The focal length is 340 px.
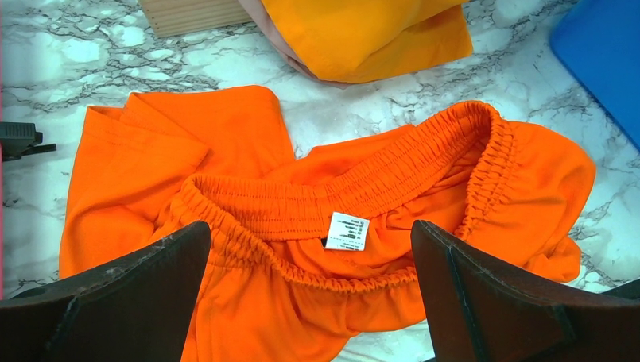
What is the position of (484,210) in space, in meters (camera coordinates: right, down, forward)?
(0.128, 0.023, 0.263)

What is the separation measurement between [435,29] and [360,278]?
244 millimetres

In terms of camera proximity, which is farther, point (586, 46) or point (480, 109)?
point (586, 46)

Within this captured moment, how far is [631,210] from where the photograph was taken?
1.173 feet

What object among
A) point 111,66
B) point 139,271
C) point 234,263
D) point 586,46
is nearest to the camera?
point 139,271

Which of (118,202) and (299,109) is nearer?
(118,202)

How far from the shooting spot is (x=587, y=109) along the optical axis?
0.379 metres

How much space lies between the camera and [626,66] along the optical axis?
329 millimetres

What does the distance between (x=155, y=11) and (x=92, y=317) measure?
29.9 cm

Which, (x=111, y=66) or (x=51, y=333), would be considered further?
(x=111, y=66)

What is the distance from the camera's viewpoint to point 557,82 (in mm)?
382

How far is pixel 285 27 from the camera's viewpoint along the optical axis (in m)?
0.293

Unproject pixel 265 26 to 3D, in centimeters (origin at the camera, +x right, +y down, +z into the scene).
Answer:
(-4.7, -13.4, 30.0)

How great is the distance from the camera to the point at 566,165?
0.276 meters

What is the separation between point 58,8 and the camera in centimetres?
32.5

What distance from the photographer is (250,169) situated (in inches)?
12.01

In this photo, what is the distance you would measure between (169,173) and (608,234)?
43.4cm

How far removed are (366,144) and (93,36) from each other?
0.273 m

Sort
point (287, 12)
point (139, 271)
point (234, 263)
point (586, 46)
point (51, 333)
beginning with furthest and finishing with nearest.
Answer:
point (586, 46) → point (287, 12) → point (234, 263) → point (139, 271) → point (51, 333)

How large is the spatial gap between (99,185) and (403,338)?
28.4cm

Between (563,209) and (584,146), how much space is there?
0.467ft

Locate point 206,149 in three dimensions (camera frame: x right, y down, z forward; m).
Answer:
(-0.097, -0.027, 0.297)

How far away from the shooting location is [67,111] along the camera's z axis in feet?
1.001
